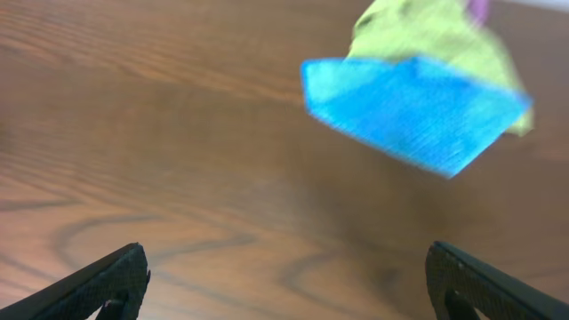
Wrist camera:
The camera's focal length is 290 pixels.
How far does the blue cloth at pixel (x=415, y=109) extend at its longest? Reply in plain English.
The longest visible dimension of the blue cloth at pixel (x=415, y=109) is 26.9cm.

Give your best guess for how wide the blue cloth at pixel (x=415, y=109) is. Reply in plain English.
The real width of the blue cloth at pixel (x=415, y=109) is roughly 13.6cm.

